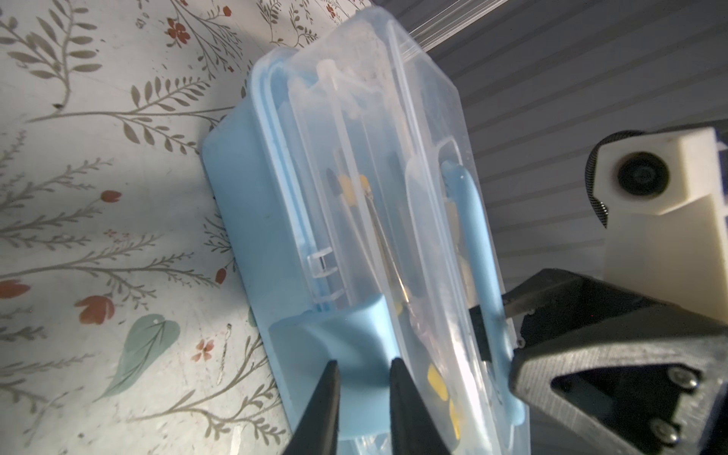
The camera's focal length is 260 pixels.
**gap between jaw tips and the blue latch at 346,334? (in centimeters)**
1.8 cm

